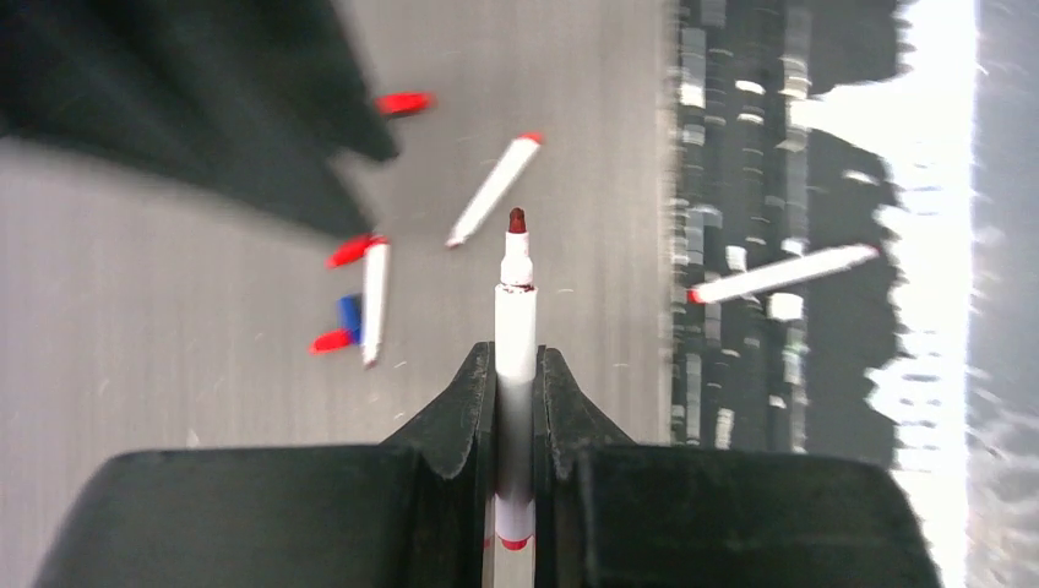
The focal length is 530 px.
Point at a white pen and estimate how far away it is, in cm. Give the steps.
Pixel: (525, 146)
Edges: (450, 247), (534, 132)
Apparent size = sqrt((534 - 450)**2 + (247 - 132)**2) = 142 px
Physical size ~ 8.6 cm
Depth = focal length * physical size / apparent size = 530 * 8.6 / 142 = 32.1 cm
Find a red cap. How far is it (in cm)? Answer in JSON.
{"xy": [333, 339], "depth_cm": 36.0}
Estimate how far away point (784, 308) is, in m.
0.264
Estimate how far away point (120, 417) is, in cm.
46.2
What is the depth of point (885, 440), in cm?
24.8
